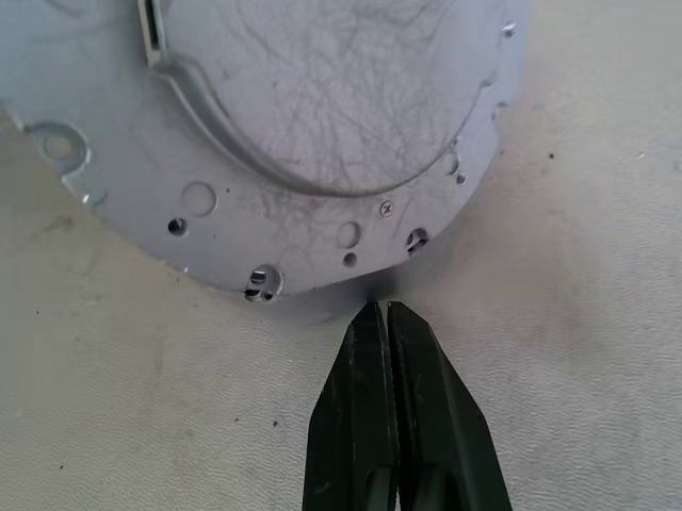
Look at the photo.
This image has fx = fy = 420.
<question>Which has the lower depth value, the surface at (68,467) or the surface at (131,62)?</question>
<answer>It looks like the surface at (131,62) is nearer.</answer>
<question>Which has the lower depth value, the surface at (491,39) or the surface at (515,265)?</question>
<answer>It looks like the surface at (491,39) is nearer.</answer>
<question>Which has the lower depth value, the surface at (370,471) or the surface at (431,294)?</question>
<answer>It looks like the surface at (370,471) is nearer.</answer>
<question>does the camera sit more than 8 centimetres from the surface at (22,448)</question>
<answer>Yep</answer>
<question>how far the surface at (68,467) from the surface at (370,471)
Measure in cm.</question>
<answer>Around 8.2 centimetres.</answer>
<question>The surface at (491,39) from the surface at (131,62), distance, in cm?</question>
<answer>I'd say 6.5 centimetres.</answer>
